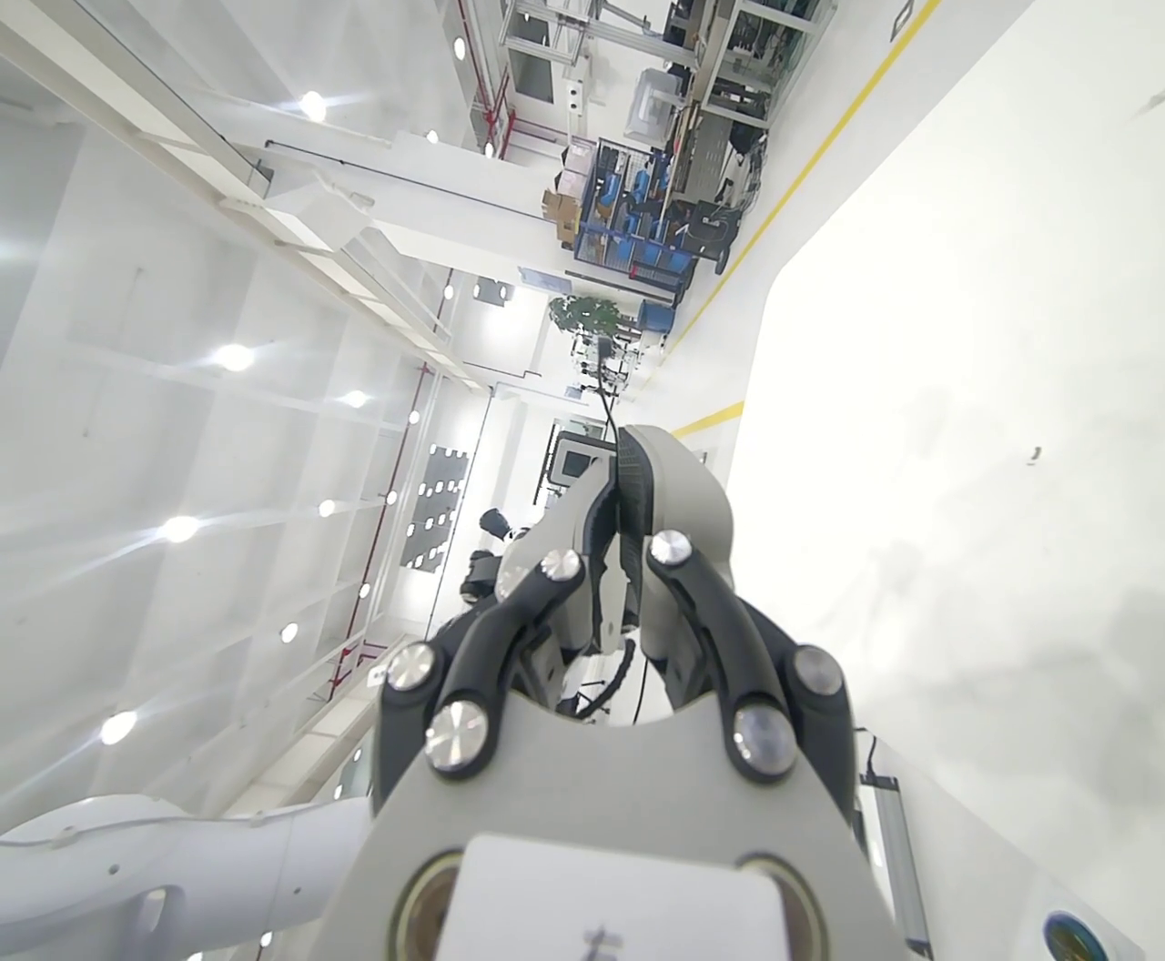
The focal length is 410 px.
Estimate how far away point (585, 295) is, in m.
5.553
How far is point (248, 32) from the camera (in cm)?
358.7
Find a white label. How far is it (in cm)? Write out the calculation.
Position in the image: (523, 899)
Edges: (452, 898), (779, 898)
Apparent size = 779 - 452 = 327 px
Real size ≈ 3.5 cm
Depth = focal length * real size / apparent size = 410 * 3.5 / 327 = 4.4 cm
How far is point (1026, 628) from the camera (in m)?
0.223
